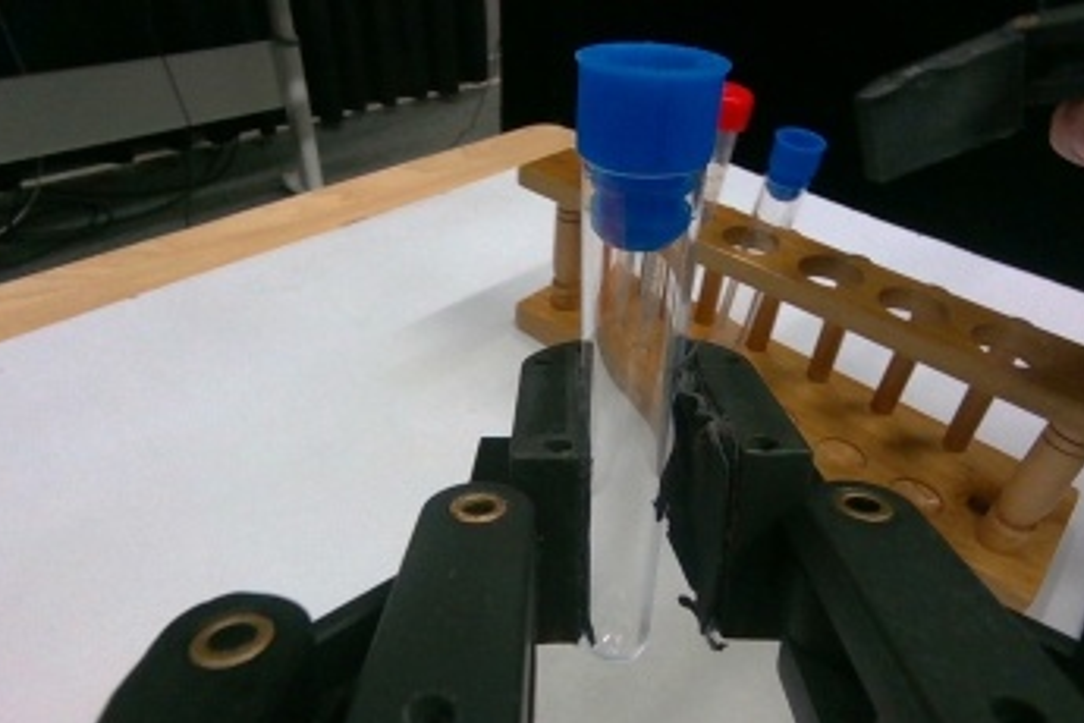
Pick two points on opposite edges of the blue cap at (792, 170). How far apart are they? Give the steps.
True size ≈ 2.4 cm
Endpoints: (785, 200), (803, 130)
Apparent size = √((803 − 785)² + (200 − 130)²) = 72 px
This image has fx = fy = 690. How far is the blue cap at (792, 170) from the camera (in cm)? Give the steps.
Depth = focal length × true size ÷ apparent size = 690 × 2.4 ÷ 72 = 23.0 cm
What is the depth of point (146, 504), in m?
0.249
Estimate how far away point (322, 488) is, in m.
0.258
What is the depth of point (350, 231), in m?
0.414
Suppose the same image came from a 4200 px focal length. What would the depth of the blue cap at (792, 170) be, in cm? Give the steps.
Depth = focal length × true size ÷ apparent size = 4200 × 2.4 ÷ 72 = 140.0 cm
